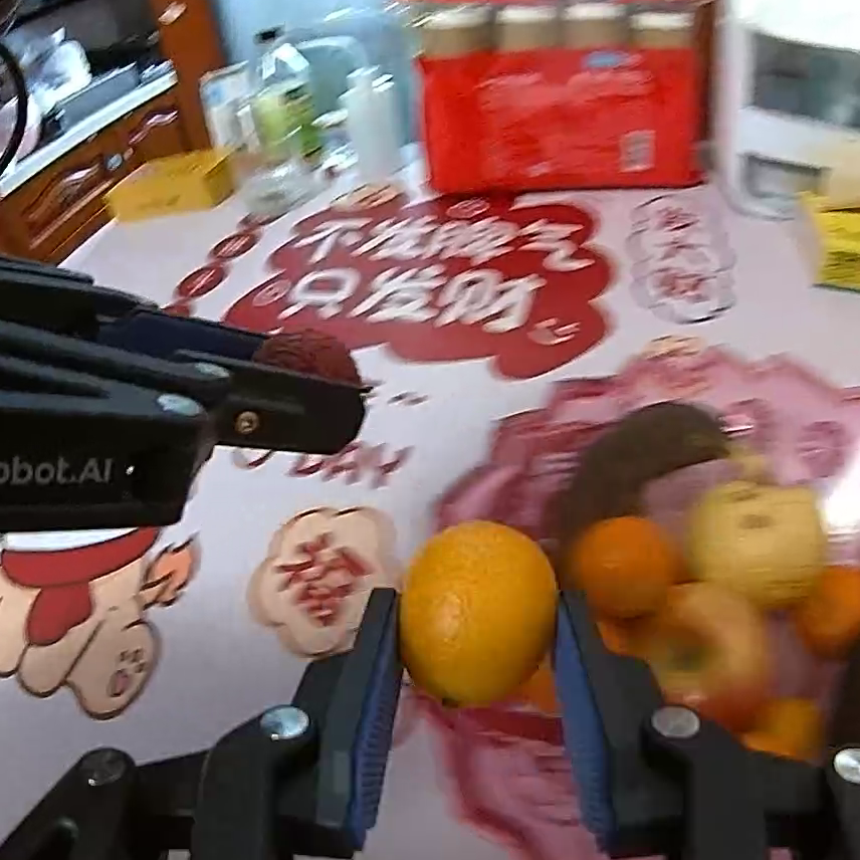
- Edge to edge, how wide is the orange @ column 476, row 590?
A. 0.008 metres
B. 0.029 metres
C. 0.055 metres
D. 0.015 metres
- B
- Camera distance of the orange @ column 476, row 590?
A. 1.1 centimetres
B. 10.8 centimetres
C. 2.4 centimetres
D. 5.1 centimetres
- B
